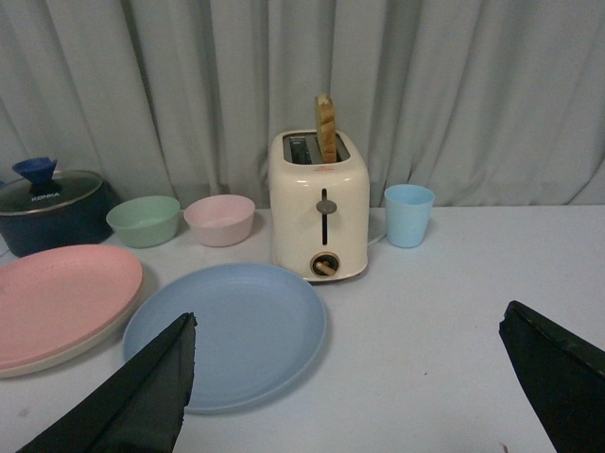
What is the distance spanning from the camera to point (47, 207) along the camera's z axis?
0.557 metres

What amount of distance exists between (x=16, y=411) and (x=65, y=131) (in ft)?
1.485

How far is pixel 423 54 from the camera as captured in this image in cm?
55.1

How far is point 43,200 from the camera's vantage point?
572 mm

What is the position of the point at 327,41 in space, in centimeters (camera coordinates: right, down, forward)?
(3.7, -28.5, 56.4)

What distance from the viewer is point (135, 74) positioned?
58.3 centimetres

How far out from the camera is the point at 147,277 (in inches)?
21.69

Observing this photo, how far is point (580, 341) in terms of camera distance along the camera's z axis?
80 mm

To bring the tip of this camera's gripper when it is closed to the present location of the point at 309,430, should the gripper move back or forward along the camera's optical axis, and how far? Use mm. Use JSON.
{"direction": "forward", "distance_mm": 246}

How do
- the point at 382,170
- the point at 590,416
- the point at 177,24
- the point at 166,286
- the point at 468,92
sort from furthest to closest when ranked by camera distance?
the point at 382,170 → the point at 468,92 → the point at 177,24 → the point at 166,286 → the point at 590,416

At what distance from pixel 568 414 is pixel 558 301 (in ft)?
1.647

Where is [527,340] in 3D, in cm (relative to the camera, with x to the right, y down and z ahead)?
(5.4, 2.6, 8.9)

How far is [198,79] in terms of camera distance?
577 mm

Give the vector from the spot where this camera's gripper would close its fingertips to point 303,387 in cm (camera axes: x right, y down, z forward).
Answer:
(-0.7, 13.8, 28.4)

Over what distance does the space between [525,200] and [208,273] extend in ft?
1.958

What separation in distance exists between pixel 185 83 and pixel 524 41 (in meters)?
0.513

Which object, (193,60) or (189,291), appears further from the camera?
(193,60)

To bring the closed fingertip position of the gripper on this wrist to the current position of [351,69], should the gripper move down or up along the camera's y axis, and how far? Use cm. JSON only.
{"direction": "up", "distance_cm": 26.6}

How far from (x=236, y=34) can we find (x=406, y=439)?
547 millimetres

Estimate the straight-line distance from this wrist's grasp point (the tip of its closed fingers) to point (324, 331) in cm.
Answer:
32.8

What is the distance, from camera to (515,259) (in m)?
0.574

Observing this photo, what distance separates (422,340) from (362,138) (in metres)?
0.337

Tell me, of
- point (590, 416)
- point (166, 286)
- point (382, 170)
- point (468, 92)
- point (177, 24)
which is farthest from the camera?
point (382, 170)

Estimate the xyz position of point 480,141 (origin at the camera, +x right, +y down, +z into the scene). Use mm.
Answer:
(306, -155, 645)

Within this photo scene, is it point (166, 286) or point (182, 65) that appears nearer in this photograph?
point (166, 286)

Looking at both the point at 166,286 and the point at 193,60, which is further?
the point at 193,60

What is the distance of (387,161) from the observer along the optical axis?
26.21 inches
